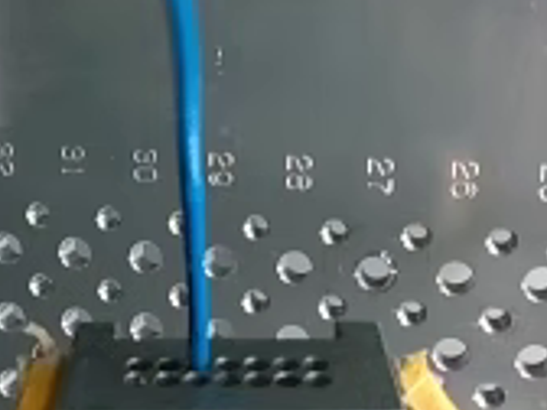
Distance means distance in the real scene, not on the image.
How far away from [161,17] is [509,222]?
0.323 feet

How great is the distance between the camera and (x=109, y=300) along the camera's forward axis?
262mm

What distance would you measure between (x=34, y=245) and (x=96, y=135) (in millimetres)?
36

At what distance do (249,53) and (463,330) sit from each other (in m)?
0.087

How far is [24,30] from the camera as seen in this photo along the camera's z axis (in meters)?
0.250

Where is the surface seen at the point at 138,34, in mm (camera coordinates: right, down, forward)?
(-34, -43, 245)

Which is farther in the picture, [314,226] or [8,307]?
[8,307]

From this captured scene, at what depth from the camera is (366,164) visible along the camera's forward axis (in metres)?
0.243

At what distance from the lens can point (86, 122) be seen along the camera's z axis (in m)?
0.252

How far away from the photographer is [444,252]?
0.244 m

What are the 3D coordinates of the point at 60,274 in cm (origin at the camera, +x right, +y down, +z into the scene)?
(-5.8, 1.9, 26.2)

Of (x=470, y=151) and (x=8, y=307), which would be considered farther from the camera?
(x=8, y=307)

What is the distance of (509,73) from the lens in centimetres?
23.3

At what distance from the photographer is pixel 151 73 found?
0.247 m

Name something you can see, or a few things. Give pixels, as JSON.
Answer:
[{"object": "blue cable", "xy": [183, 164]}]

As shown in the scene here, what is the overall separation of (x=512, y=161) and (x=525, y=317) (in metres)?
0.039

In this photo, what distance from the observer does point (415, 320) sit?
0.251 meters
